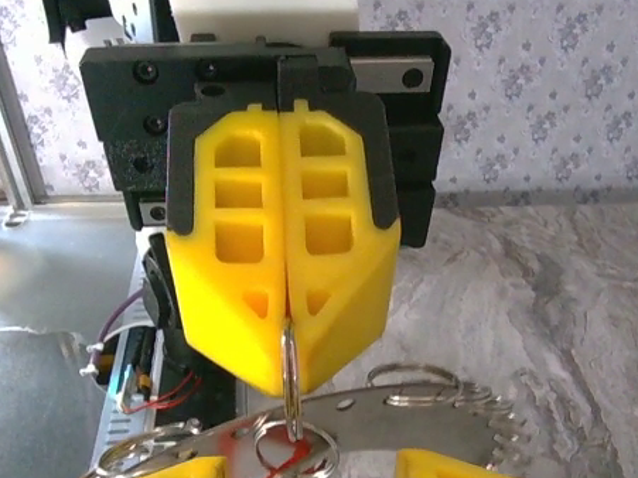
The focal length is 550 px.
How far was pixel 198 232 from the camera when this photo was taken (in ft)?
0.383

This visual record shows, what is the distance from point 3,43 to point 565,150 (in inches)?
29.99

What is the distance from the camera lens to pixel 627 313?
622 mm

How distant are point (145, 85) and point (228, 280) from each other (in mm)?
67

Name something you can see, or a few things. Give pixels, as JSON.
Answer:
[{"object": "keyring", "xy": [447, 419]}]

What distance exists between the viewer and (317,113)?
0.443 feet

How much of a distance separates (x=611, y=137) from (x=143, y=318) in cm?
70.3

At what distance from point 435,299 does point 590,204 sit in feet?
1.129

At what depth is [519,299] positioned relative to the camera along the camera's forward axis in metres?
0.635

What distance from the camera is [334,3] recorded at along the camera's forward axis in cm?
15.4

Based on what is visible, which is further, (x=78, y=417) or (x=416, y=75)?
(x=78, y=417)

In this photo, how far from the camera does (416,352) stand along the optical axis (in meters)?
0.560

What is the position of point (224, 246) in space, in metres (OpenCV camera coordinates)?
(-0.021, 0.002, 0.121)

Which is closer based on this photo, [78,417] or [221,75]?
[221,75]

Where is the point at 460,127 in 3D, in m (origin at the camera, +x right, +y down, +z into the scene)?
(0.197, -0.154, 0.784)

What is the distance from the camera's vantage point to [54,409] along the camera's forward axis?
19.05 inches

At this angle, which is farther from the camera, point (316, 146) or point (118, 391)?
point (118, 391)

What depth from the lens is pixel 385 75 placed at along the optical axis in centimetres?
16.2
